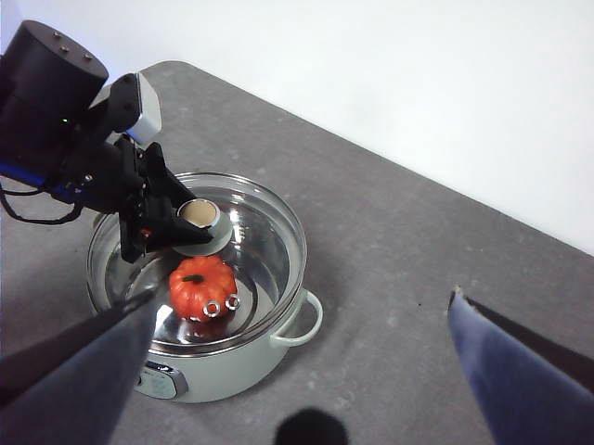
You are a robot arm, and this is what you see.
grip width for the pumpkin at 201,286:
0.079 metres
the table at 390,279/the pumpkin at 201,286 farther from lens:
the table
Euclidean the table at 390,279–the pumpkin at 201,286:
0.307 metres
